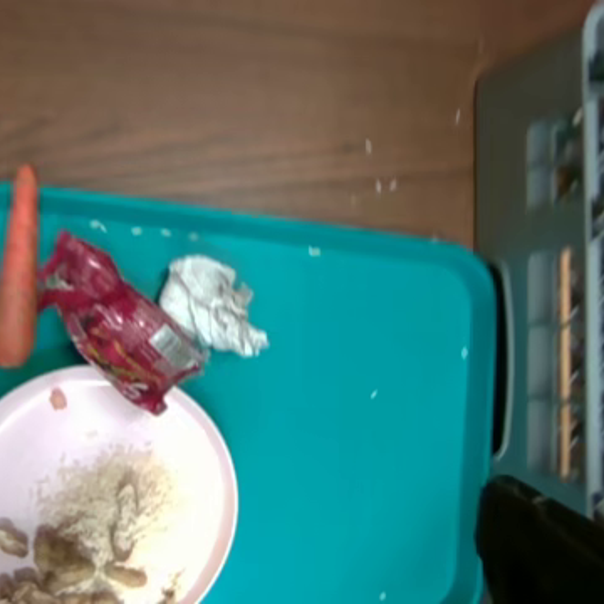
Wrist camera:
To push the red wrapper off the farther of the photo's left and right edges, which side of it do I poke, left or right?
left
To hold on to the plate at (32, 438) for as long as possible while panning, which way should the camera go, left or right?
left
